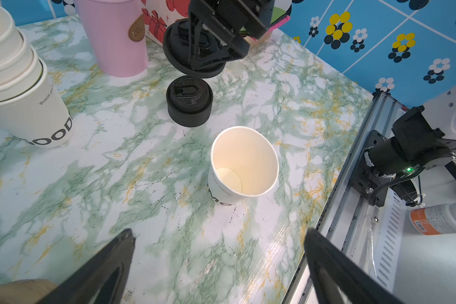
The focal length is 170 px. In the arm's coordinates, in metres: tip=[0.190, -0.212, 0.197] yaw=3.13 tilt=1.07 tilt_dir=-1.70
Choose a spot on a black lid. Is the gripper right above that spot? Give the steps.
Black lid: at (177, 49)
Spot straight below the gripper: (188, 252)
Error right in the image: about -0.045 m
Error up in the image: about 0.198 m
Image right, in the arm's axes = (cos(yaw), sin(yaw)) = (cos(3.13), sin(3.13)) = (-1.000, 0.012)
Image up, in the arm's axes = (-sin(yaw), cos(yaw)) = (-0.012, -1.000)
Move = error right * image right + error up * image up = -0.045 * (-1.000, 0.012) + 0.198 * (-0.012, -1.000) = (0.043, -0.199) m
New position = tip + move = (0.190, -0.212) + (0.043, -0.199) = (0.233, -0.411) m
Distance to move = sqrt(0.043^2 + (-0.199)^2) = 0.204 m
Lined up (within 0.02 m)? 0.204 >= 0.02, so no
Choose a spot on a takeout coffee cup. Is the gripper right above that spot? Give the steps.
Takeout coffee cup: at (244, 165)
Spot straight below the gripper: (188, 252)
Error right in the image: about 0.079 m
Error up in the image: about 0.115 m
Image right, in the arm's axes = (cos(yaw), sin(yaw)) = (cos(3.13), sin(3.13)) = (-1.000, 0.012)
Image up, in the arm's axes = (-sin(yaw), cos(yaw)) = (-0.012, -1.000)
Move = error right * image right + error up * image up = 0.079 * (-1.000, 0.012) + 0.115 * (-0.012, -1.000) = (-0.080, -0.114) m
New position = tip + move = (0.190, -0.212) + (-0.080, -0.114) = (0.110, -0.326) m
Distance to move = sqrt((-0.080)^2 + (-0.114)^2) = 0.139 m
Lined up (within 0.02 m)? 0.139 >= 0.02, so no
